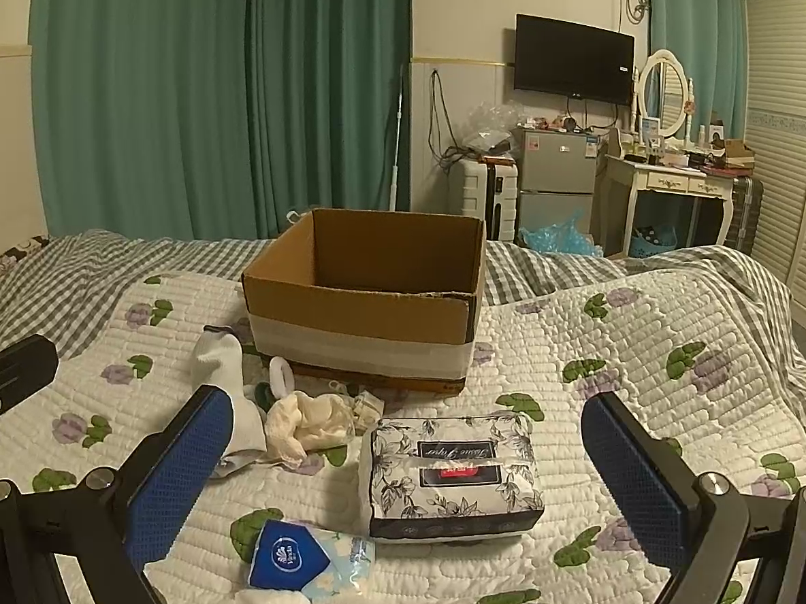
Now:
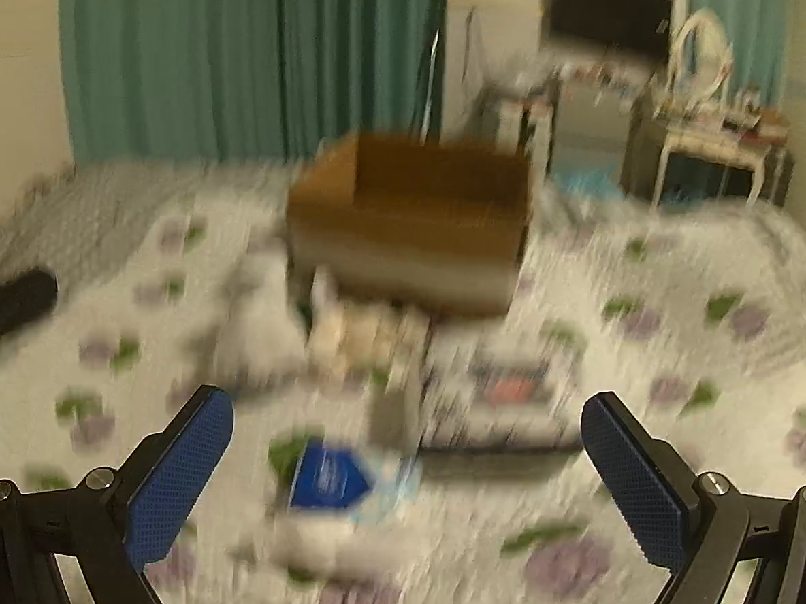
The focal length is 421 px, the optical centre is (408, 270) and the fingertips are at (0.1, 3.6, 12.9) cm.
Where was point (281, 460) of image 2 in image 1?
[242, 539]
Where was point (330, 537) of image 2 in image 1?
out of view
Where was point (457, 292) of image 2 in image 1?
[410, 367]
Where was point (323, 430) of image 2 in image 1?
[279, 514]
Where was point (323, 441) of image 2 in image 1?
[280, 524]
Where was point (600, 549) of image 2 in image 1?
out of view
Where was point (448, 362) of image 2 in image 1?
[400, 440]
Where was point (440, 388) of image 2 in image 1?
[391, 466]
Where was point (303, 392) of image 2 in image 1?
[262, 474]
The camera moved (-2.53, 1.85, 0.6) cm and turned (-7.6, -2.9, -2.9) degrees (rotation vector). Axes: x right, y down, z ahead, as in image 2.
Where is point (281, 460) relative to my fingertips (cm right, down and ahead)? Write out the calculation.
Match in image 1: (242, 539)
Lens distortion: too large to triangulate
Depth ≈ 25.2 cm
Right of the camera ≈ -8.5 cm
Down from the camera ≈ 12.7 cm
Offset = (right, down, depth) - fingertips = (-8.5, 12.7, 25.2) - (0.1, 3.6, 12.9) = (-8.6, 9.1, 12.3) cm
Would closing now pinch that exact spot? no
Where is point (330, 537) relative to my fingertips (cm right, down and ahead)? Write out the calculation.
Match in image 1: out of view, so can't triangulate
Depth ≈ 18.7 cm
Right of the camera ≈ -4.1 cm
Down from the camera ≈ 14.1 cm
Offset = (right, down, depth) - fingertips = (-4.1, 14.1, 18.7) - (0.1, 3.6, 12.9) = (-4.2, 10.5, 5.8) cm
Would closing now pinch that exact spot? no
